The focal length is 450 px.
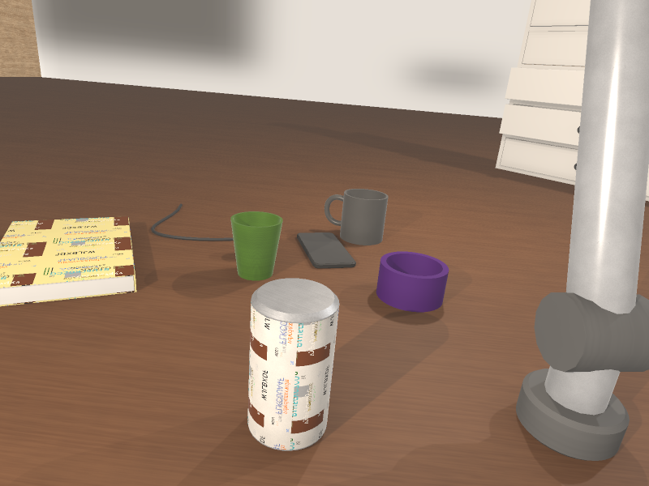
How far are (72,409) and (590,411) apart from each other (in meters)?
0.428

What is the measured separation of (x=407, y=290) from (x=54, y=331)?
1.329 ft

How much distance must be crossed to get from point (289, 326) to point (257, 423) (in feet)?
0.313

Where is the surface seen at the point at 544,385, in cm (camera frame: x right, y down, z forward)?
(19.6, 12.7, 40.1)

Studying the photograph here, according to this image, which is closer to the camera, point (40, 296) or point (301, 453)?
point (301, 453)

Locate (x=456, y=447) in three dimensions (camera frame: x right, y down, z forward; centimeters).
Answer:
(10.8, 16.8, 37.1)

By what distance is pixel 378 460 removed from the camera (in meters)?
0.352

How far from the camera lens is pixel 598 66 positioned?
13.66 inches

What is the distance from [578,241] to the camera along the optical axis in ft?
1.180

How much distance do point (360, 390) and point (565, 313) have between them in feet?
0.629

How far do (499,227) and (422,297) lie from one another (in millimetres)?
484

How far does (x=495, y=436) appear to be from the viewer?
1.270 feet

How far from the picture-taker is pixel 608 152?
0.342 metres

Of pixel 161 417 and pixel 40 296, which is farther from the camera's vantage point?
pixel 40 296

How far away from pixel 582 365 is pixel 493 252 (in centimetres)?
49.9

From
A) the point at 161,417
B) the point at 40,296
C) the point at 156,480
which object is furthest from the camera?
the point at 40,296

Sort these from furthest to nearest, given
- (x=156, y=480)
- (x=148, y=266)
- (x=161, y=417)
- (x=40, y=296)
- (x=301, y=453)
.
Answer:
(x=148, y=266) > (x=40, y=296) > (x=161, y=417) > (x=301, y=453) > (x=156, y=480)

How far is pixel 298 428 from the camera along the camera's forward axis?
343mm

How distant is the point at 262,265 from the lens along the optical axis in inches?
24.58

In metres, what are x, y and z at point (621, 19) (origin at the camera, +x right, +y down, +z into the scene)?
(0.220, -0.166, 0.335)

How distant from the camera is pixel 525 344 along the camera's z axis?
53.1cm

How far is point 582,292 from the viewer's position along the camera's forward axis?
0.357 m

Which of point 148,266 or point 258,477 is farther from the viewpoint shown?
point 148,266
